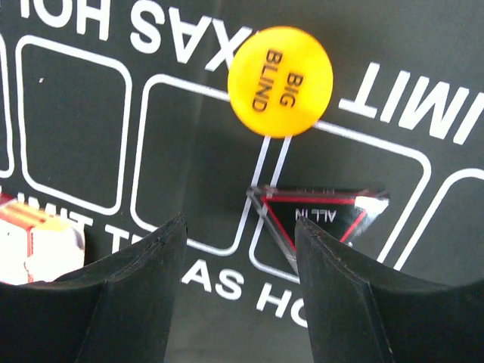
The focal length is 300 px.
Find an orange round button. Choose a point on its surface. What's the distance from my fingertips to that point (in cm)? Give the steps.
Where the fingertips would meet: at (239, 223), depth ≈ 14.9 cm
Orange round button: at (280, 82), depth ≈ 13.7 cm
Ahead = object depth - fingertip depth = 13.7 - 14.9 = -1.2 cm
Right of the fingertips ≈ 1.9 cm
Down from the fingertips ≈ -6.7 cm
Straight-line distance = √(ahead² + right² + down²) = √((-1.2)² + 1.9² + (-6.7)²) = 7.1 cm
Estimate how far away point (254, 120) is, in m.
0.146
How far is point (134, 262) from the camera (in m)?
0.087
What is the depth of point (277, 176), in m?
0.158
